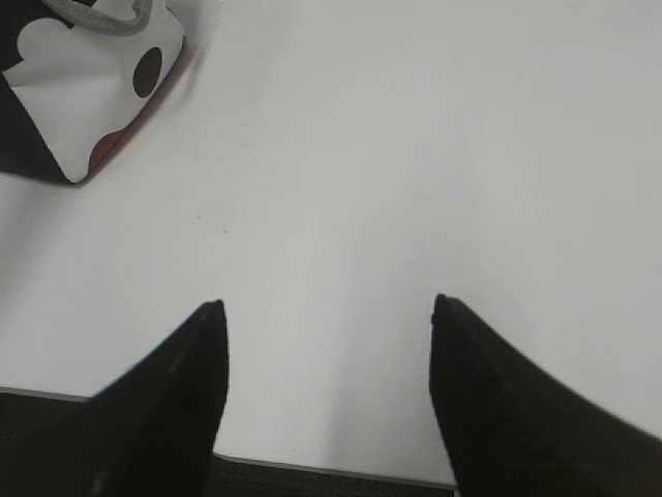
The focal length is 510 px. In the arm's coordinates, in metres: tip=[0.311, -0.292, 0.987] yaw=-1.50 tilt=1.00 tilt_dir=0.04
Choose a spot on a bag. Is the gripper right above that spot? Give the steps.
Bag: at (84, 62)
Going straight down, the gripper lands at: (306, 472)
Gap right in the image ≈ -0.176 m
Gap up in the image ≈ 0.285 m
Image right, in the arm's axes = (cos(yaw), sin(yaw)) = (cos(-1.50), sin(-1.50)) = (0.071, -0.997)
Image up, in the arm's axes = (-sin(yaw), cos(yaw)) = (0.997, 0.071)
Move = gap right × image right + gap up × image up = -0.176 × (0.071, -0.997) + 0.285 × (0.997, 0.071) = (0.272, 0.196) m
Target = tip + move = (0.311, -0.292) + (0.272, 0.196) = (0.583, -0.096) m
Length of the move = √(0.272² + 0.196²) = 0.335 m
Lined up (within 0.02 m)? 0.335 ≥ 0.02, so no
